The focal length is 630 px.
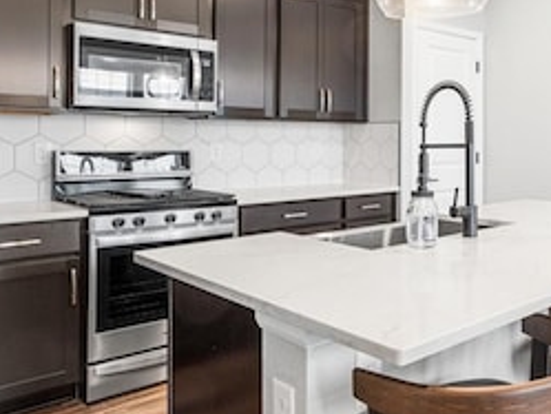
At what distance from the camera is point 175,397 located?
1941 millimetres

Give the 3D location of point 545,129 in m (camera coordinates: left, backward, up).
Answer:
(-1.92, -4.19, 0.55)

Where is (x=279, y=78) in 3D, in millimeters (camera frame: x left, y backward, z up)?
(-46, -4078, 835)

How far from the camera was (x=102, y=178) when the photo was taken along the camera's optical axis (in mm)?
3707

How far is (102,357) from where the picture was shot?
3228 millimetres

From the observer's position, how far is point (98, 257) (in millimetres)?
3169

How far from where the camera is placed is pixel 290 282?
1532 mm

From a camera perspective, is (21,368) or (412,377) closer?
(412,377)

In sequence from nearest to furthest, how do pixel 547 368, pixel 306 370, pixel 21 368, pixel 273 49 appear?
pixel 306 370 → pixel 547 368 → pixel 21 368 → pixel 273 49

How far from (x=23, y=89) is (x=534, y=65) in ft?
10.5

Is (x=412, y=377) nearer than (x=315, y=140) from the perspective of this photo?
Yes

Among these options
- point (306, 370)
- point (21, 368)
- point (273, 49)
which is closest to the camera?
point (306, 370)

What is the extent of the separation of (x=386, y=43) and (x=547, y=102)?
4.07 feet

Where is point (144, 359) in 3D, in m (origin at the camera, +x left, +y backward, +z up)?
(0.59, -3.32, -0.72)

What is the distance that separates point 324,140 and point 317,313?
11.6 ft

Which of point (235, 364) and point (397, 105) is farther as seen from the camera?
point (397, 105)

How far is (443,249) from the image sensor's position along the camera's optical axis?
193 cm

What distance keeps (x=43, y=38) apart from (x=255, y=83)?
1225 mm

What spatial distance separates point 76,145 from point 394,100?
2036 millimetres

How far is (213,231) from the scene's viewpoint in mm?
3509

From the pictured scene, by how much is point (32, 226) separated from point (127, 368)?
0.80 m

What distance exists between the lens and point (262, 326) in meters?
1.47

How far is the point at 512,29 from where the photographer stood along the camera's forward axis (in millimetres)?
4384
